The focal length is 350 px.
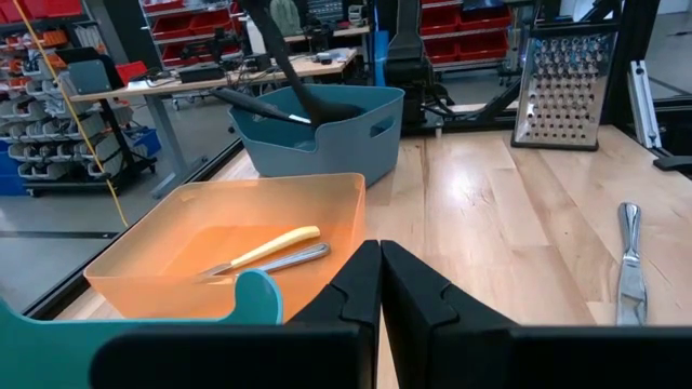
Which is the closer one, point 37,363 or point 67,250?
point 37,363

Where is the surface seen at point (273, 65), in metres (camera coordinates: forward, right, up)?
(2.509, -0.547, 0.956)

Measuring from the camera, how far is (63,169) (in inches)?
122.57

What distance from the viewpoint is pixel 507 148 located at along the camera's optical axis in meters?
0.617

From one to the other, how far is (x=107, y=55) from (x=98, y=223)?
124.3 centimetres

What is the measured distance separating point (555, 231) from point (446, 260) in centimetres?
13.7

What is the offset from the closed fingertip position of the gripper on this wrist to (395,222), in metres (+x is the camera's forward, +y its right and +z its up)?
(0.354, 0.051, -0.012)

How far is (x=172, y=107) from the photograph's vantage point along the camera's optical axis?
5518 mm

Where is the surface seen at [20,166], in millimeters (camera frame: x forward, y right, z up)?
(3050, -2896, 276)

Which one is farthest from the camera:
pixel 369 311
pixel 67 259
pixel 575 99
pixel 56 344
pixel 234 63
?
pixel 234 63

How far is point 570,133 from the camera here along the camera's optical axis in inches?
22.68

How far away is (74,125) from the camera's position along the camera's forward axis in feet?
9.271

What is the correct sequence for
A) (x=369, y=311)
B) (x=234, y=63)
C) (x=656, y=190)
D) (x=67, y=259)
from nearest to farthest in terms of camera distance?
(x=369, y=311) → (x=656, y=190) → (x=67, y=259) → (x=234, y=63)

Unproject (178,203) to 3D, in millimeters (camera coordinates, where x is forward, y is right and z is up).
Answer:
(465, -227, -7)

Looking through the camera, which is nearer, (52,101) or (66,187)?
(52,101)

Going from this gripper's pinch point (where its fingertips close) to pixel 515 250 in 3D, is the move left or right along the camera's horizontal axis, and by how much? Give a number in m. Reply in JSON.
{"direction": "right", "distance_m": 0.173}

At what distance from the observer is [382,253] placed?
9.4 centimetres

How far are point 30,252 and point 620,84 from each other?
319.9cm

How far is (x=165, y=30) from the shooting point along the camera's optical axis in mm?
5237

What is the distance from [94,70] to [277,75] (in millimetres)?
1379

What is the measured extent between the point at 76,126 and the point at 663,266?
141.83 inches

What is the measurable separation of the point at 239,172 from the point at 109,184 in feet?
8.970

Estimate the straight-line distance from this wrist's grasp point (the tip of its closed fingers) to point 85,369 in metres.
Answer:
0.289

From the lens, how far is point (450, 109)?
741 mm

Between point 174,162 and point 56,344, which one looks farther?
point 174,162

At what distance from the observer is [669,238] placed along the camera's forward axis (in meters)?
0.368

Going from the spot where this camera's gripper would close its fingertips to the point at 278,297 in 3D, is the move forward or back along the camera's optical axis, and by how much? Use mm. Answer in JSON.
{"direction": "forward", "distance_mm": 82}
